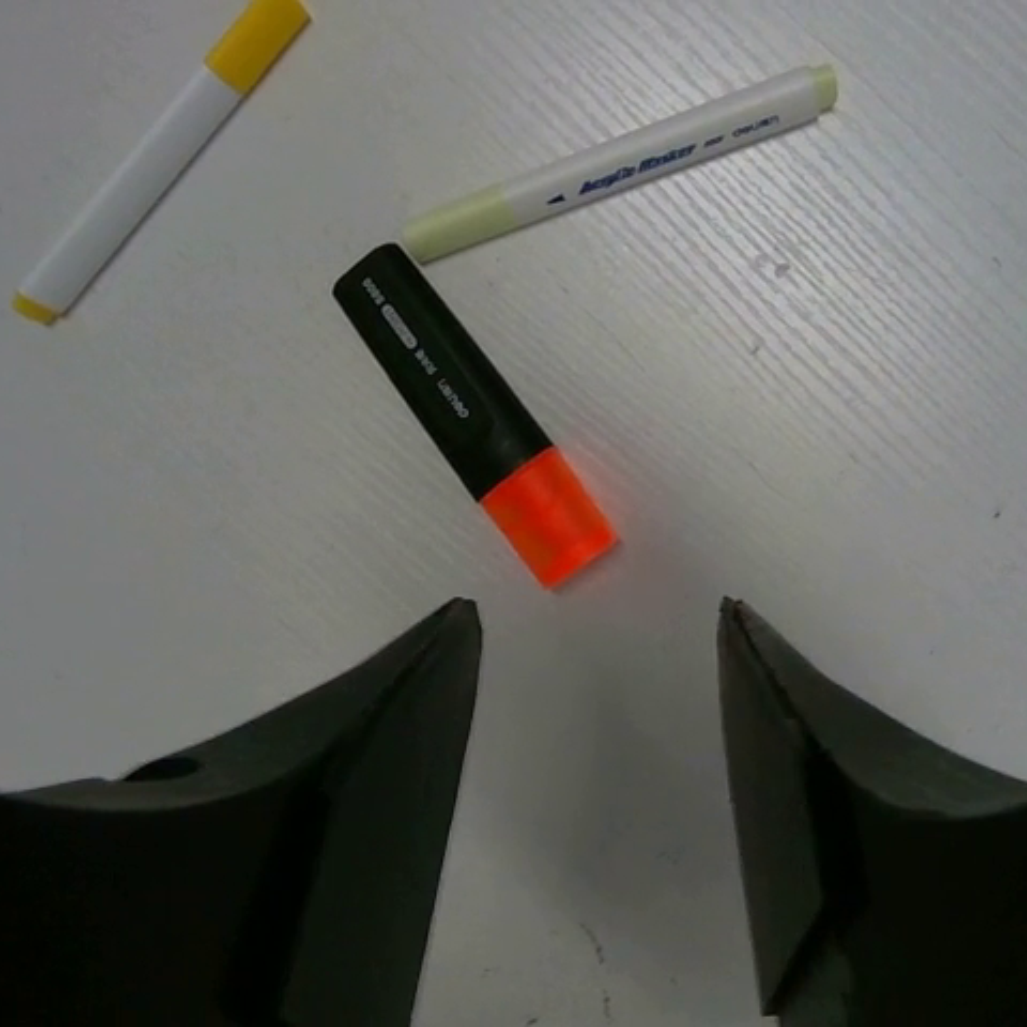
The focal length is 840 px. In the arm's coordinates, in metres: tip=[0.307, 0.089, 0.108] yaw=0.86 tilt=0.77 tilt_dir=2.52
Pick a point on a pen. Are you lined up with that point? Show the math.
Pen: at (788, 101)
Going straight down, the gripper lands at: (643, 542)
Gap right in the picture ≈ 0.038 m
Gap up in the picture ≈ 0.120 m
Picture right, in the arm's axes = (cos(yaw), sin(yaw)) = (cos(0.86), sin(0.86)) = (0.652, 0.758)
Picture up, in the arm's axes = (-sin(yaw), cos(yaw)) = (-0.758, 0.652)
Move = gap right × picture right + gap up × picture up = 0.038 × (0.652, 0.758) + 0.120 × (-0.758, 0.652) = (-0.066, 0.107) m
Goal = tip + move = (0.307, 0.089) + (-0.066, 0.107) = (0.241, 0.196) m
Length of the move = √((-0.066)² + 0.107²) = 0.126 m
Lined up (within 0.02 m)? 0.126 ≥ 0.02, so no
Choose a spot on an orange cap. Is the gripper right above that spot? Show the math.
Orange cap: at (555, 525)
Going straight down, the gripper lands at: (643, 542)
Gap right in the picture ≈ -0.024 m
Gap up in the picture ≈ 0.006 m
Picture right, in the arm's axes = (cos(yaw), sin(yaw)) = (cos(0.86), sin(0.86)) = (0.652, 0.758)
Picture up, in the arm's axes = (-sin(yaw), cos(yaw)) = (-0.758, 0.652)
Move = gap right × picture right + gap up × picture up = -0.024 × (0.652, 0.758) + 0.006 × (-0.758, 0.652) = (-0.020, -0.014) m
Goal = tip + move = (0.307, 0.089) + (-0.020, -0.014) = (0.287, 0.075) m
Length of the move = √((-0.020)² + (-0.014)²) = 0.024 m
Lined up (within 0.02 m)? 0.024 ≥ 0.02, so no
